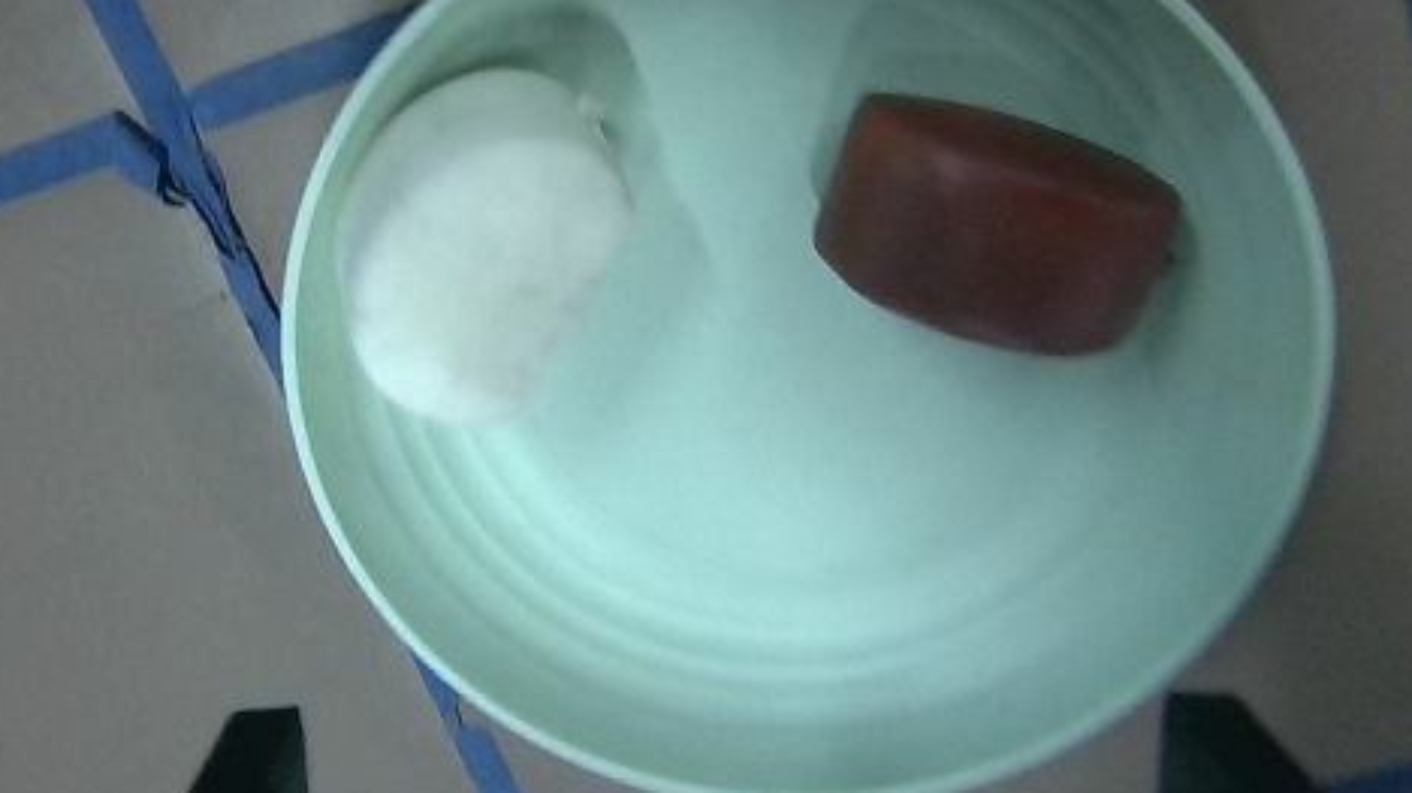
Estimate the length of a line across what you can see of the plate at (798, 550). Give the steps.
Actual size ≈ 18.3 cm
Opposite edges: (285, 331), (1332, 331)
Apparent size = 1332 - 285 = 1047 px
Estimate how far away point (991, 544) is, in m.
0.279
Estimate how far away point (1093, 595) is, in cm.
27.4
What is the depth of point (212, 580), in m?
0.299
